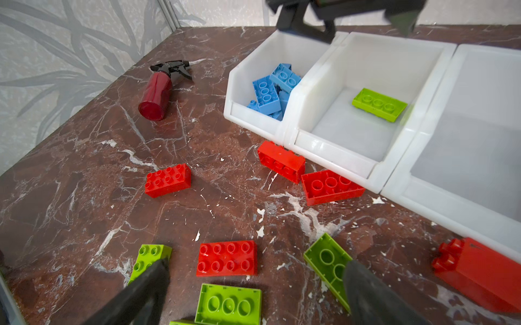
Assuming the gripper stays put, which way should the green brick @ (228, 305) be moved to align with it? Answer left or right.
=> right
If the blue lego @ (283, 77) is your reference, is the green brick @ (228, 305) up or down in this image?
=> down
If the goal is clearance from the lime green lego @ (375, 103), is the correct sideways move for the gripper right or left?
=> left
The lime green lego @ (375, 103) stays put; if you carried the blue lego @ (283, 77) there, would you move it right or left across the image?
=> right
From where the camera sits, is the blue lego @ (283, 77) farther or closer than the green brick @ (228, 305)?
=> farther
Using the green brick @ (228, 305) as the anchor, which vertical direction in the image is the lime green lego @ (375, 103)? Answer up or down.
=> up
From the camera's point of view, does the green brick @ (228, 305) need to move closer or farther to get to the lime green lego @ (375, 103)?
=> farther
